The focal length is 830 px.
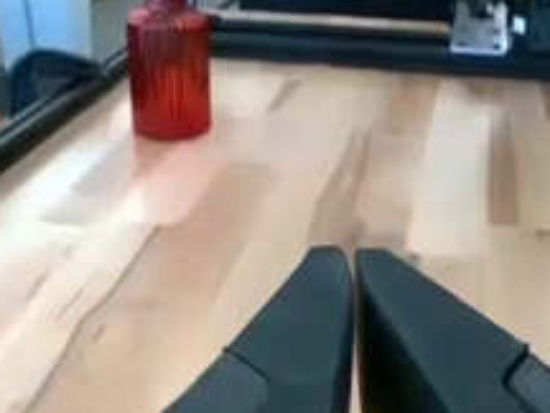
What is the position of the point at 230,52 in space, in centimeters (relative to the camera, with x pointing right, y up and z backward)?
(-4.3, 14.9, -78.4)

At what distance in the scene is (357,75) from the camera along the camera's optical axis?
738mm

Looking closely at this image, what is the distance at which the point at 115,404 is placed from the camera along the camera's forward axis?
1.155 feet

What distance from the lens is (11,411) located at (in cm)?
34.7

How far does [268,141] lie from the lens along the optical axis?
1.971 ft

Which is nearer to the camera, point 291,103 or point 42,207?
point 42,207

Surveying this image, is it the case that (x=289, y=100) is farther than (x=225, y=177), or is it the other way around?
(x=289, y=100)

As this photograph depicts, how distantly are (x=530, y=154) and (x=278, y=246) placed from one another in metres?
0.219

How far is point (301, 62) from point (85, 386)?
470 millimetres

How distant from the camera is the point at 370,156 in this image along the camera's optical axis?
0.577m

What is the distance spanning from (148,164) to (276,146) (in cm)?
9.3

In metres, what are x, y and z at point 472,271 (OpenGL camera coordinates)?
(0.105, -0.034, -0.443)

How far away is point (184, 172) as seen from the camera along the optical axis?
0.555 m

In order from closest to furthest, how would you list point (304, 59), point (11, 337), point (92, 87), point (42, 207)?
1. point (11, 337)
2. point (42, 207)
3. point (92, 87)
4. point (304, 59)

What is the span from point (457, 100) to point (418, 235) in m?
0.233

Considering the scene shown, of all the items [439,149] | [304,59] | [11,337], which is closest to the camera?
[11,337]

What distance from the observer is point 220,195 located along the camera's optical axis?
1.720 ft

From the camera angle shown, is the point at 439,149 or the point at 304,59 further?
the point at 304,59

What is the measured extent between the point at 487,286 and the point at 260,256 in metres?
0.122

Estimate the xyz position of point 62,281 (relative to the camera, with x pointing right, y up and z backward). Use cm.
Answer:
(-11.1, -3.8, -43.4)

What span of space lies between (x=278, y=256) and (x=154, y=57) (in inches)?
7.87

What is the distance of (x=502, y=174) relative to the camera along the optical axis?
55.1cm

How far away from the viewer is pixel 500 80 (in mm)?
723
